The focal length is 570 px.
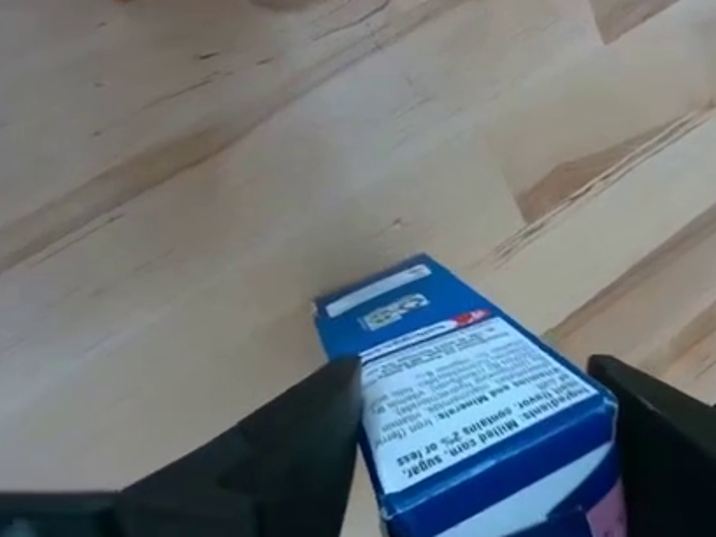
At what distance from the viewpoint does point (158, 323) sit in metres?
0.188

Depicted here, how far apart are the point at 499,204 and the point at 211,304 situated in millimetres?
110

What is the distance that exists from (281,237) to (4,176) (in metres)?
0.078

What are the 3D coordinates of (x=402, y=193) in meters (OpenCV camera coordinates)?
(0.016, -0.027, 0.203)

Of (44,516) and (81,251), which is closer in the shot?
(44,516)

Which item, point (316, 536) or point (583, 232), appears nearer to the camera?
point (316, 536)

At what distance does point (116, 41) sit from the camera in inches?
6.79

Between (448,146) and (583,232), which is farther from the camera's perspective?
(583,232)

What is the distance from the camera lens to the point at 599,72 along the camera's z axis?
21.8cm

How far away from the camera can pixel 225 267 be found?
191mm

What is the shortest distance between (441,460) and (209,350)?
12.4 cm

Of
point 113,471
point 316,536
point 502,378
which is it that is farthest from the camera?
point 113,471

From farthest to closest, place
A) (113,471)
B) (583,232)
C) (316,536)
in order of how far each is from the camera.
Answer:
(583,232), (113,471), (316,536)

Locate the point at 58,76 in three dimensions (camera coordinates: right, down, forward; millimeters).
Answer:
(-82, -53, 170)

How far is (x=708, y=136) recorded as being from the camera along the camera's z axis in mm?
238

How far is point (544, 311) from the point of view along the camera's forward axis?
0.229 m

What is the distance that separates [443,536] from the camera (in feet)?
0.272

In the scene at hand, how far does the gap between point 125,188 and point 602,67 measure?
0.179 m

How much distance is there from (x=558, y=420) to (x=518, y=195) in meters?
0.145

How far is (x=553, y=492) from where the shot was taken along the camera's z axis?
0.084 meters

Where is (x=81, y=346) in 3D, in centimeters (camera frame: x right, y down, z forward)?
(-8.3, 2.4, 18.3)

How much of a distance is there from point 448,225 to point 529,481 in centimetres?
13.6

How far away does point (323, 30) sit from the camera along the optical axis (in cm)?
18.7
